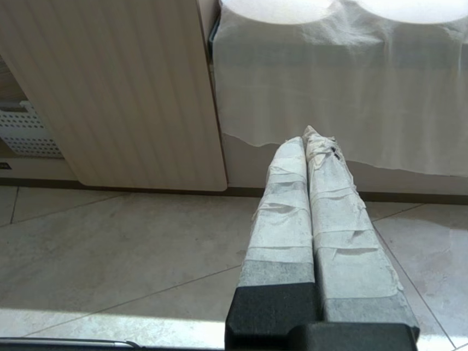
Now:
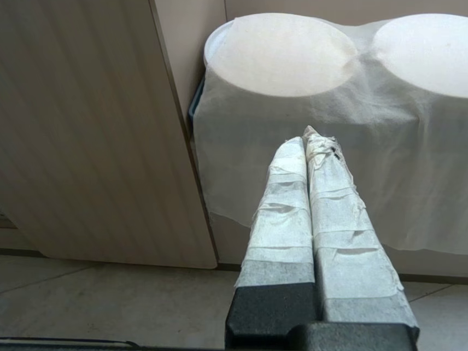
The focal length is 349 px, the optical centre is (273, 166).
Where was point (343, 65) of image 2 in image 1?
[327, 6]
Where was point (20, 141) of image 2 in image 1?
[76, 66]
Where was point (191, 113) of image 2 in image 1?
[210, 40]
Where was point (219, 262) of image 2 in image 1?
[229, 185]
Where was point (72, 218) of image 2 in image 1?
[109, 142]
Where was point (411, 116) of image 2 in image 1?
[379, 40]
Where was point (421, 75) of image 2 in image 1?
[386, 10]
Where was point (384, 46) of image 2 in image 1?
out of view
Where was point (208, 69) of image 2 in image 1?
[223, 7]
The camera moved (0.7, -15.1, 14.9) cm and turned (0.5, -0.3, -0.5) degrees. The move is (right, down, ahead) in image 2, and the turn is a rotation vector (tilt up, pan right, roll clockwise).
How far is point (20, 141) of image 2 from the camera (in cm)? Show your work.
Match in image 1: (76, 66)
Lens distortion: small
Corrected for the turn = (76, 66) rotated by (-0.5, 0.3, 0.5) degrees = (80, 68)
Parallax in y = 68 - 141 = -73 px
Pixels from centre = 68 - 166 = -98 px
Depth = (focal length * move down - pixels from centre * move ahead) / parallax = (349 * (-15.1) - (-98) * 14.9) / (-73) = (-5269.9 - (-1460.2)) / (-73) = -3809.7 / (-73) = 52.2 cm
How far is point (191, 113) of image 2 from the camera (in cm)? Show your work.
Match in image 1: (210, 40)
Lens distortion: small
Corrected for the turn = (210, 40) rotated by (-0.5, 0.3, 0.5) degrees = (213, 43)
Parallax in y = 43 - 113 = -70 px
Pixels from centre = 43 - 166 = -123 px
Depth = (focal length * move down - pixels from centre * move ahead) / parallax = (349 * (-15.1) - (-123) * 14.9) / (-70) = (-5269.9 - (-1832.7)) / (-70) = -3437.2 / (-70) = 49.1 cm
